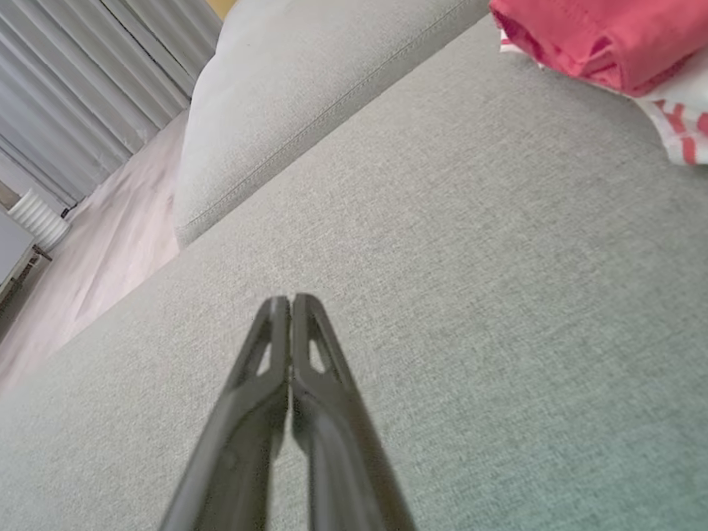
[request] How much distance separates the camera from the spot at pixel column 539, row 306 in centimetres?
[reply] 17.5 cm
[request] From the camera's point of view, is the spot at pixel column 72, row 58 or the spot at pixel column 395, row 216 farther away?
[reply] the spot at pixel column 72, row 58
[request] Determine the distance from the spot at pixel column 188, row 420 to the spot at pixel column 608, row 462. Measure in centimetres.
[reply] 17.9 cm
